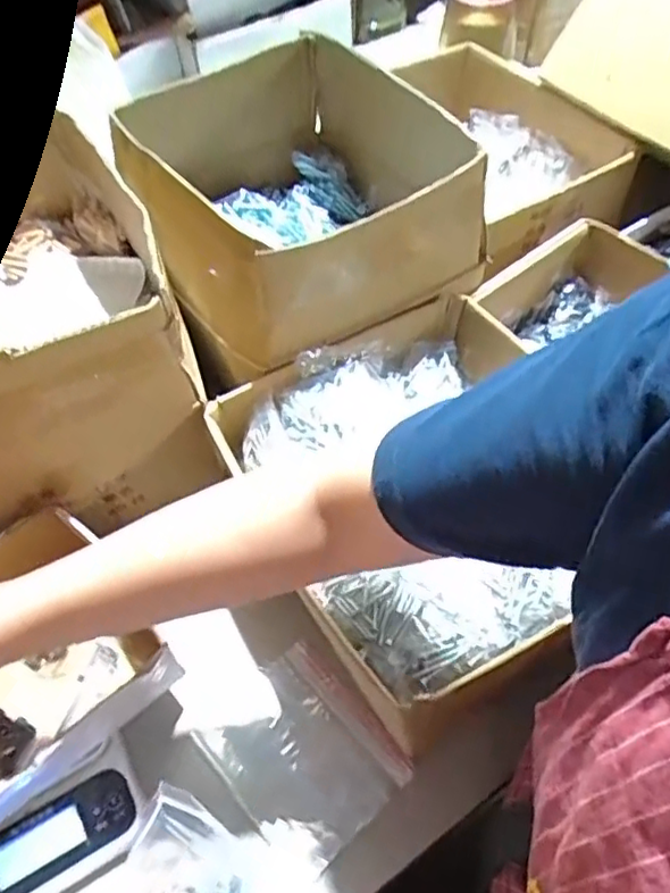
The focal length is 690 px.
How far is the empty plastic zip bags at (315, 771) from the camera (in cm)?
52.9
